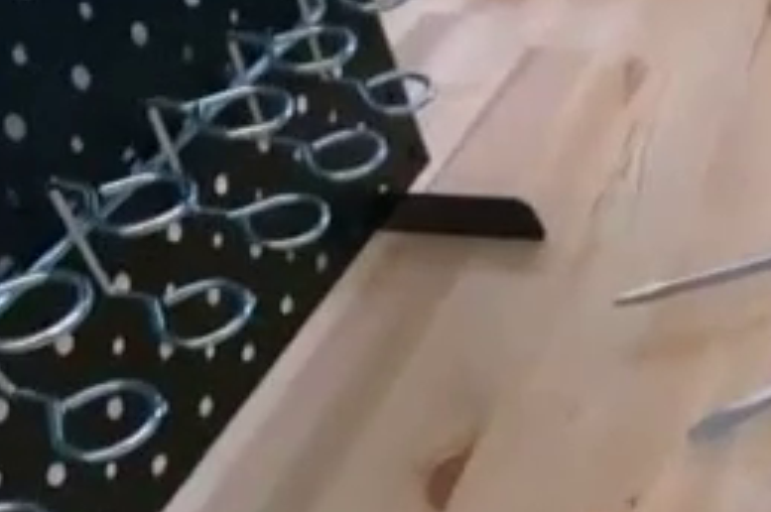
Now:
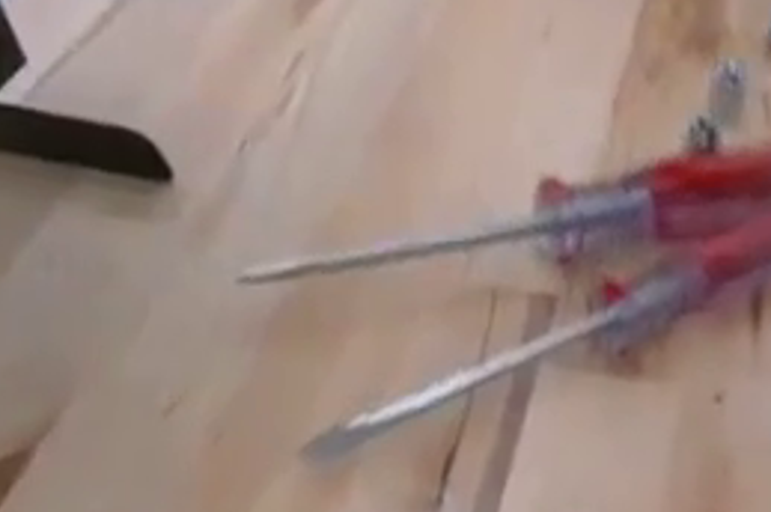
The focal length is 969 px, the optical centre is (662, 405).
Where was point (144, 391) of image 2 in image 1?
[549, 401]
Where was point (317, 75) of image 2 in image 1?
[649, 142]
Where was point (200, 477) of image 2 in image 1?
[604, 464]
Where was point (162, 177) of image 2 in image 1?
[538, 236]
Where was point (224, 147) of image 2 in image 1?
[583, 207]
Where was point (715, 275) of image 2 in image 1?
out of view
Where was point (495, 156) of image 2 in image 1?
out of view
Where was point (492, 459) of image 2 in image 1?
out of view
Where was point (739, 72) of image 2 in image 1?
out of view
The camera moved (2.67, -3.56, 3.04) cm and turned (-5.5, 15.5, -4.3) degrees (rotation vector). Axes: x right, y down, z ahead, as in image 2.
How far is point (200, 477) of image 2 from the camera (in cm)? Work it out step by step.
Same point in image 1: (604, 464)
Lens distortion: small
Without the rotation = (604, 464) rotated by (5.5, -15.5, 4.3) degrees = (329, 356)
Parallax in x = 329 - 200 = 129 px
Pixels from centre = 329 - 662 = -333 px
Depth = (focal length × move right - pixels from centre × move ahead) / parallax = (969 × 2.67 - (-333) × 3.04) / 129 = (2587.23 - (-1012.32)) / 129 = 3599.55 / 129 = 27.9 cm
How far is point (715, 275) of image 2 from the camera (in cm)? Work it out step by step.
Same point in image 1: out of view, so can't triangulate
Depth by eye ≈ 33.0 cm
